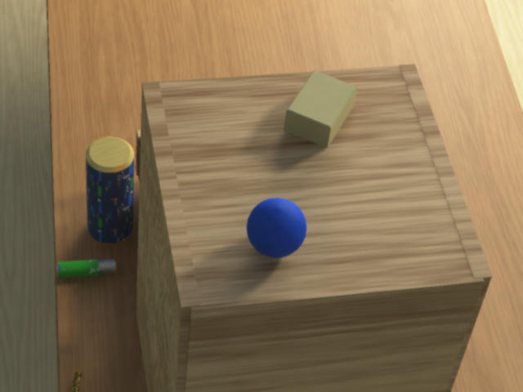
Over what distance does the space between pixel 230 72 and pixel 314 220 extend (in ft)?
2.17

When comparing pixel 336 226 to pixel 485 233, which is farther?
pixel 485 233

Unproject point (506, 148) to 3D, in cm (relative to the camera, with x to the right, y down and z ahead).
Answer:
(31.3, -6.1, 171.5)

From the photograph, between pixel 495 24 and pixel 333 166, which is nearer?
pixel 333 166

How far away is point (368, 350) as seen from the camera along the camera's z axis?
3.795 feet

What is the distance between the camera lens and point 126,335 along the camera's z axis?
1.48 m

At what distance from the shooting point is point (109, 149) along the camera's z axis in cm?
147.6

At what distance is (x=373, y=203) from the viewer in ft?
3.78

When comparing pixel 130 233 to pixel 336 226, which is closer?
pixel 336 226

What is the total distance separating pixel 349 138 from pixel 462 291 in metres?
0.18

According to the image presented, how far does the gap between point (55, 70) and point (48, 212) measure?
0.67 m

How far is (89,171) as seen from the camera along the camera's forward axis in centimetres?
147.5

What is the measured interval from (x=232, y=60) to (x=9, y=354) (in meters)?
0.69

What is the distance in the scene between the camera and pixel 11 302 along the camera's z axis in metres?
2.23

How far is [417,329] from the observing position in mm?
1145

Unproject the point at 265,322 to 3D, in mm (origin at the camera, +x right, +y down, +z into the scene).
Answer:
(4, 104, 1096)

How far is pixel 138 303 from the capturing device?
1458 mm
